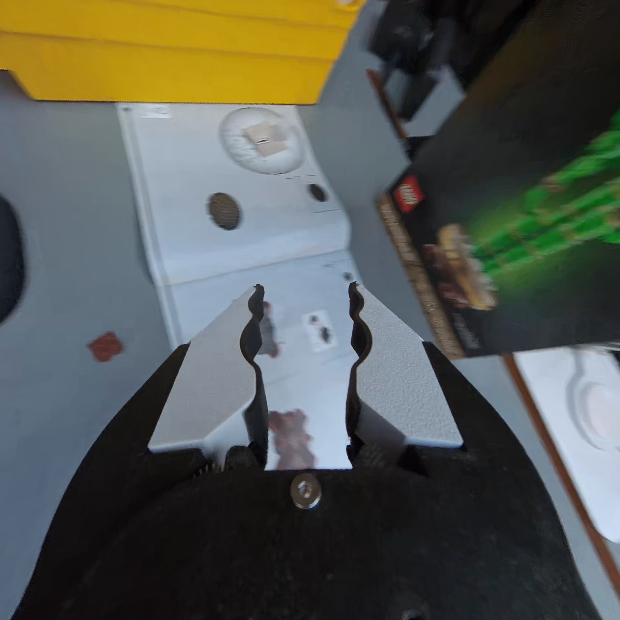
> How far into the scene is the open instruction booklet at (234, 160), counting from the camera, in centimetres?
25.7 cm.
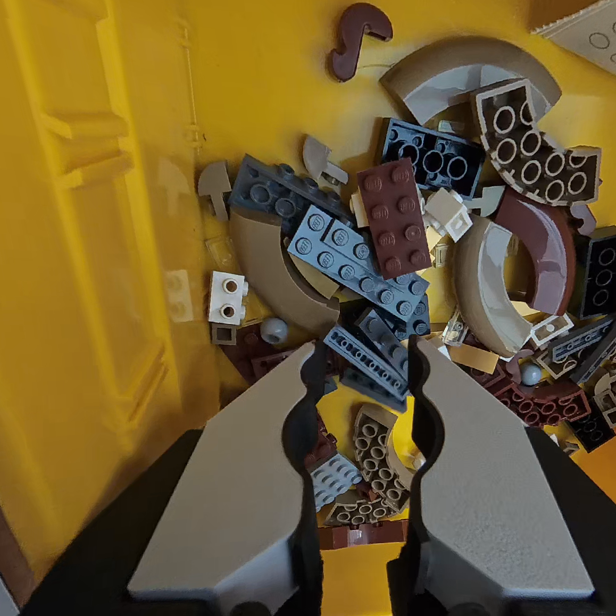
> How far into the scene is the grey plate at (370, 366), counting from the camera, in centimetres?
15.4 cm.
